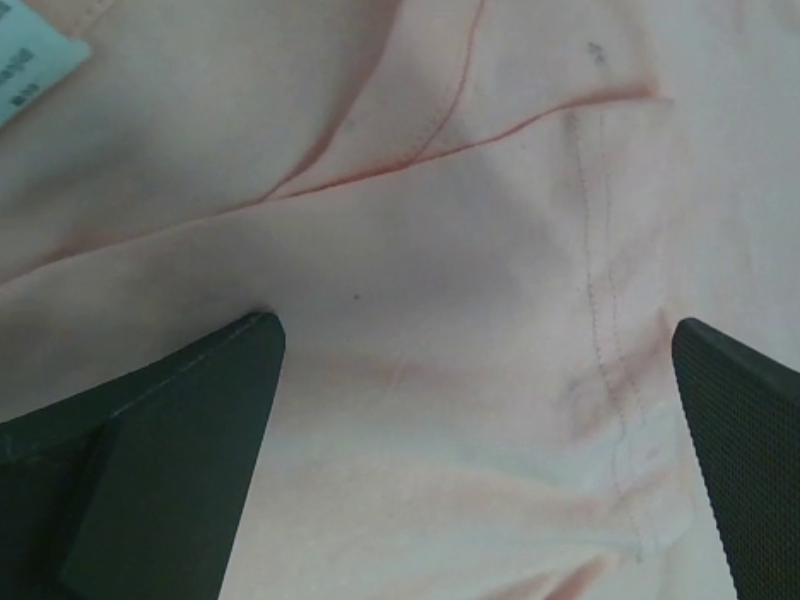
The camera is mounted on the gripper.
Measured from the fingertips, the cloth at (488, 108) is 2.0 in away.
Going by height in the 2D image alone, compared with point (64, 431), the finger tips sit higher.
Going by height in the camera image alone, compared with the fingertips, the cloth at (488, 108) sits higher.
